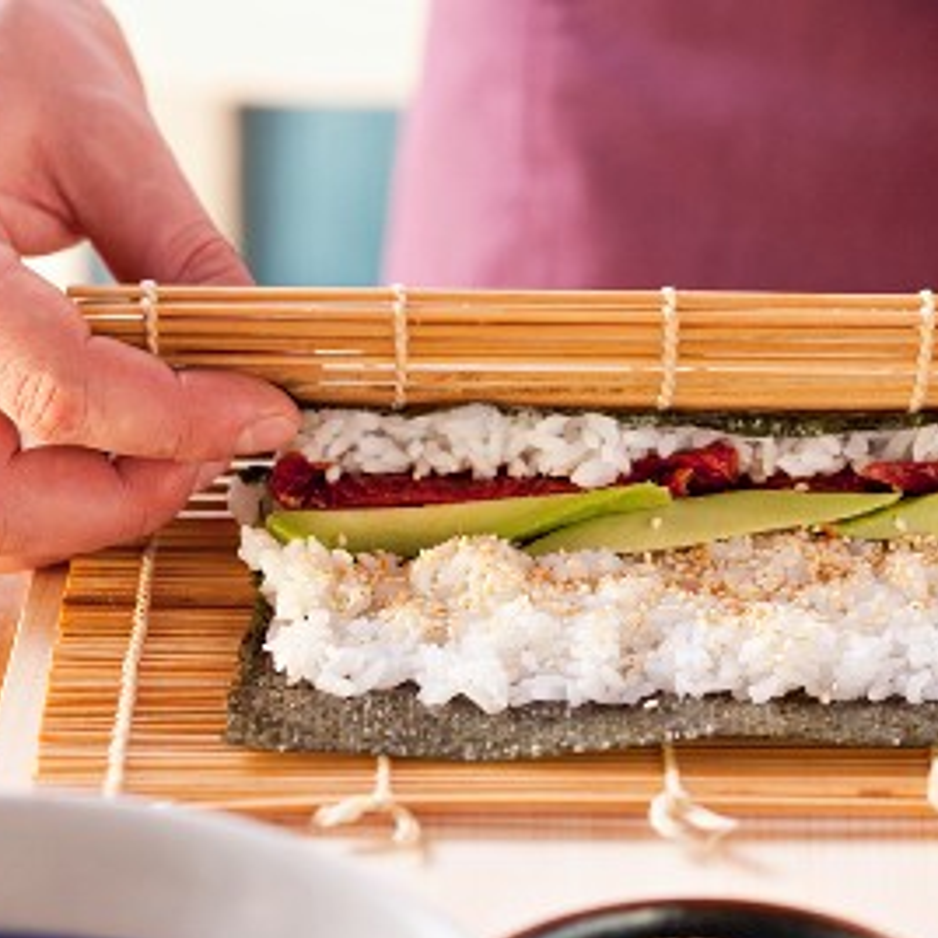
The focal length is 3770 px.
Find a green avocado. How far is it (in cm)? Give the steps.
Pixel: (460, 519)
Endpoints: (274, 533), (670, 498)
Apparent size = √((670 - 274)² + (533 - 498)²) = 398 px
Real size ≈ 8.7 cm
Depth = focal length × real size / apparent size = 3770 × 8.7 / 398 = 82.4 cm
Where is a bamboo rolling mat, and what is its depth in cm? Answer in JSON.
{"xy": [635, 778], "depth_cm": 76.8}
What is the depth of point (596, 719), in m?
0.778
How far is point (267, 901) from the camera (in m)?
0.598
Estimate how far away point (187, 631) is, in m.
0.820
